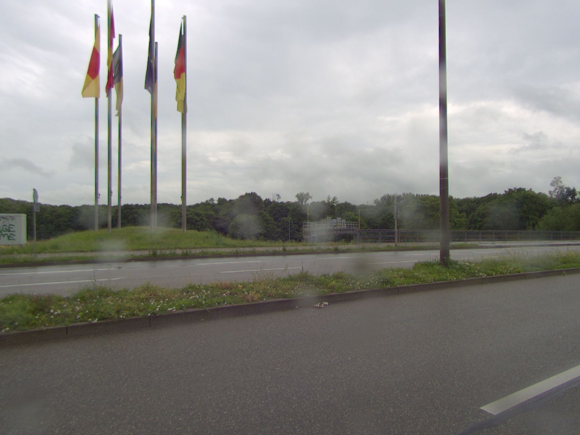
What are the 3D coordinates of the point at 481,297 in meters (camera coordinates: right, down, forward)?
(3.59, 1.45, 7.16)

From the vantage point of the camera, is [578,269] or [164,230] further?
[164,230]

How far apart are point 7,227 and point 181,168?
14998mm

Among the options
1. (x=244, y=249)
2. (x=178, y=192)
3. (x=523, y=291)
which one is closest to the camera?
(x=523, y=291)

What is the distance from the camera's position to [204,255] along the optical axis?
18.5 meters

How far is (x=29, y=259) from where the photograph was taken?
14.6 m

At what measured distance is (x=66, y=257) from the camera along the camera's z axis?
15364mm

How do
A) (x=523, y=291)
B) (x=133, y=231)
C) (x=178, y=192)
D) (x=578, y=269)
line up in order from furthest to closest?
(x=178, y=192) → (x=133, y=231) → (x=578, y=269) → (x=523, y=291)

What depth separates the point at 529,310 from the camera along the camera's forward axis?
622 cm

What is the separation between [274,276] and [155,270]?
208 inches

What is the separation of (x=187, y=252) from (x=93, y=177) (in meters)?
19.0

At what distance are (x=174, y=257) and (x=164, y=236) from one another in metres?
7.82

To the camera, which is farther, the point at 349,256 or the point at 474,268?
the point at 349,256

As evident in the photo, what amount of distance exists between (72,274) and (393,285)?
8791 millimetres

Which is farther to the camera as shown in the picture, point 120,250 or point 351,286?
point 120,250

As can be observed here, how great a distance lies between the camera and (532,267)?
10.8 meters

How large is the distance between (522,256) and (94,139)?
3264 cm

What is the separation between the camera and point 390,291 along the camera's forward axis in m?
7.49

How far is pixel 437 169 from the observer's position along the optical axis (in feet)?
32.3

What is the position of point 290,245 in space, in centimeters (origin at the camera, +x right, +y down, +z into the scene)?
(-2, 162, 2163)

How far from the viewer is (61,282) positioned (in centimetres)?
848

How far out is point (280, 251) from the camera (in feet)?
68.0

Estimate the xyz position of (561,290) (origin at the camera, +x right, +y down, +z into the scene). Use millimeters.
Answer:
(5710, 1480, 8120)
